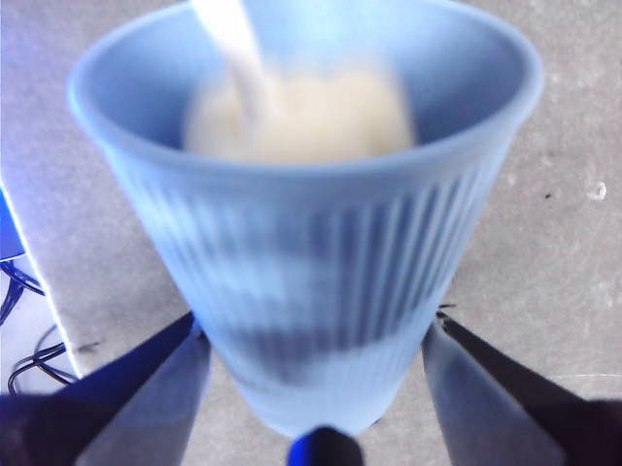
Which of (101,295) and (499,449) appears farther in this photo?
(101,295)

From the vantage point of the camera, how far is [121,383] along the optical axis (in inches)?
3.27

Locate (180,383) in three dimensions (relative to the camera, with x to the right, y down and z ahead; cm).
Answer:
(-3.2, 3.5, 10.1)

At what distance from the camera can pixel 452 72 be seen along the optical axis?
99mm

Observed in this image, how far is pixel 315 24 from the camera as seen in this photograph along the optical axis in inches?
4.25

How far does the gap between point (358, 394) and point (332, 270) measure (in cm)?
5.1

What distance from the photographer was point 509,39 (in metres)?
0.135

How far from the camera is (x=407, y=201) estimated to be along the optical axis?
62 millimetres

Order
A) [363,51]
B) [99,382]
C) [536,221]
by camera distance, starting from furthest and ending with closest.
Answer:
[536,221], [363,51], [99,382]

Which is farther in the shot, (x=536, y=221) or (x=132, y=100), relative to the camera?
(x=536, y=221)

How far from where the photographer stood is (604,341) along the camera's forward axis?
1.097ft

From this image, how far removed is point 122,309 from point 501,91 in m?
0.155

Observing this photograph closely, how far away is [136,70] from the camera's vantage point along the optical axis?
0.093m

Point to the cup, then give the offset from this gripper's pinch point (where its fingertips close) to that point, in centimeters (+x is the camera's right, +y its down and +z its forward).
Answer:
[311, 263], offset (-0.1, -2.1, -6.6)

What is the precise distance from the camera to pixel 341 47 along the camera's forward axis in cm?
11.1

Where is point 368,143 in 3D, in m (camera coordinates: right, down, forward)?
(0.014, -0.024, 0.120)

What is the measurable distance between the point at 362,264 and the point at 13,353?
1.036 m

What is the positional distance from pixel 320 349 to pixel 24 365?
102.6 centimetres
